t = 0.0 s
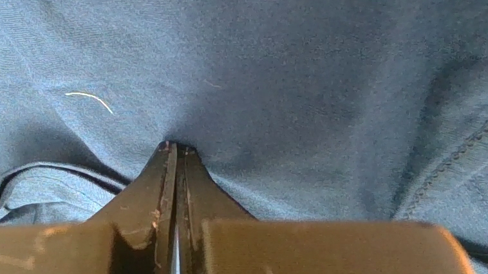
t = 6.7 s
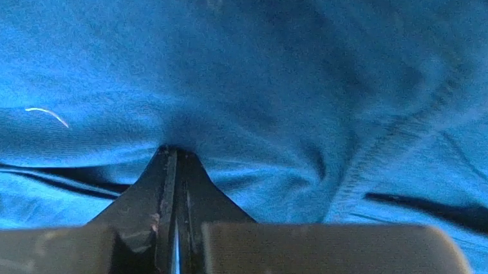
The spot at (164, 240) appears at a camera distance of 7 cm.
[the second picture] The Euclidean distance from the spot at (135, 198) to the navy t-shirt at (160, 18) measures 5 cm.
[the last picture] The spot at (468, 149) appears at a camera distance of 13 cm.
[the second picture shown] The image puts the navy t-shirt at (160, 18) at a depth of 10 cm.
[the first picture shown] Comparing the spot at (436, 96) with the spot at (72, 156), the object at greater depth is the spot at (72, 156).
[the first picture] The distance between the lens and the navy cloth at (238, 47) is 11 cm.
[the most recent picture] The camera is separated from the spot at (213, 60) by 11 cm.
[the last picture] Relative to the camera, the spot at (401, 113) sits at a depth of 12 cm.
